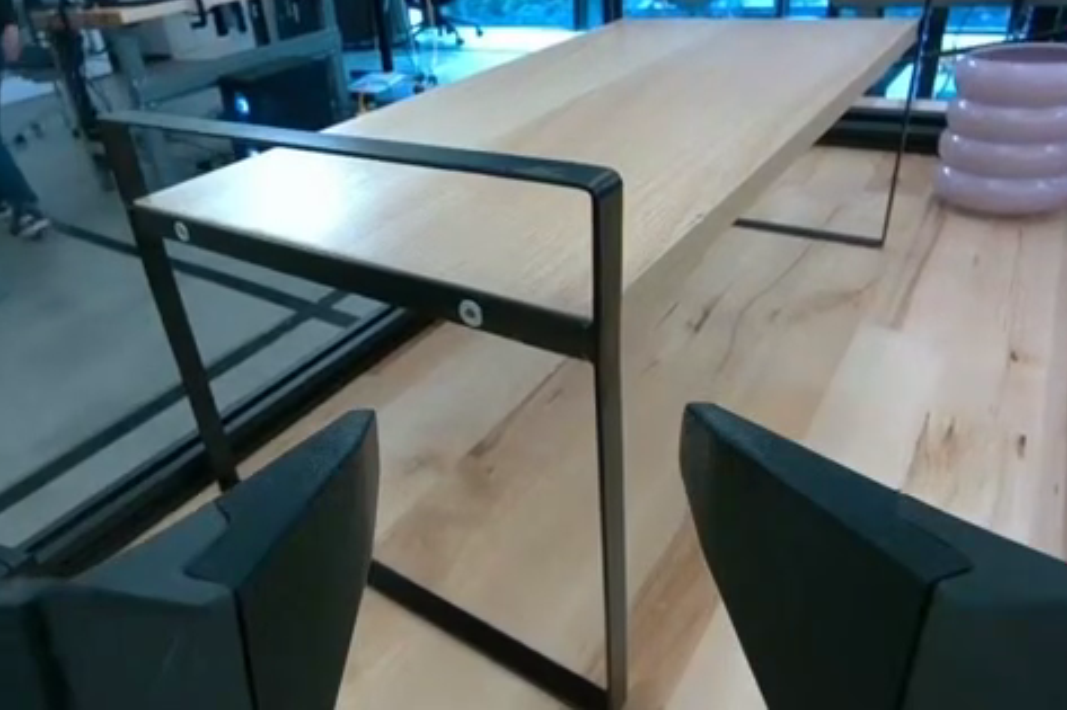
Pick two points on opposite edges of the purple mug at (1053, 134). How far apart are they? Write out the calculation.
Actual size ≈ 12.1 cm
Edge pixels: (1053, 43), (1053, 208)
Apparent size = 208 - 43 = 165 px
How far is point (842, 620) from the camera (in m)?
0.068
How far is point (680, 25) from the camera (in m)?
0.475
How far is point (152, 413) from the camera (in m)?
2.030
